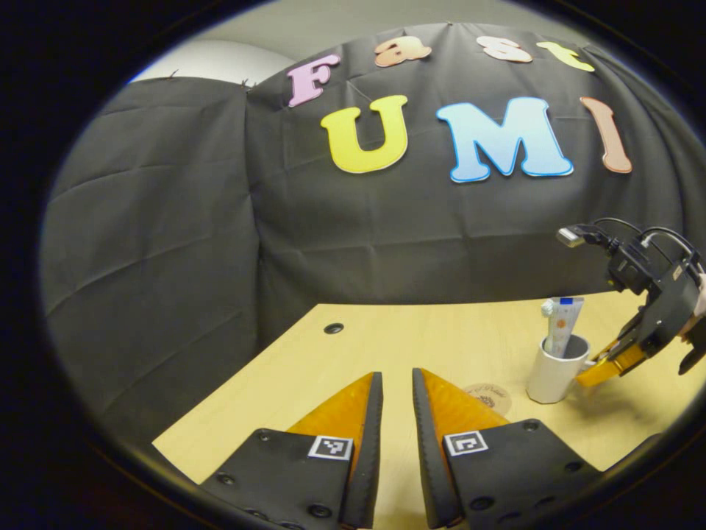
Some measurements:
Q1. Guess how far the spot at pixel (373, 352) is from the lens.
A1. Looks like 54.7 cm.

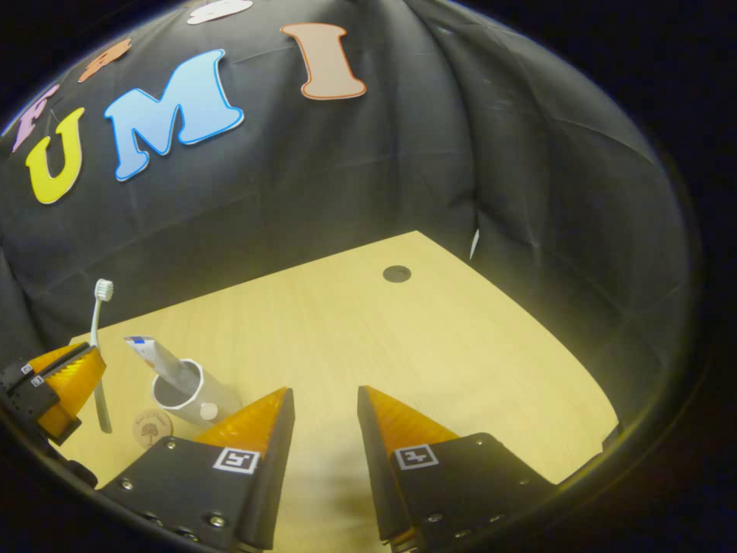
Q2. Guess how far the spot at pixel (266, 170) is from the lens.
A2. Looks like 43.5 cm.

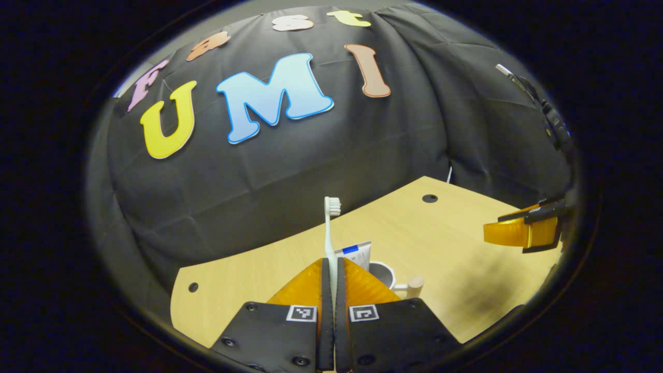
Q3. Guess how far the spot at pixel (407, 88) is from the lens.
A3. Looks like 55.8 cm.

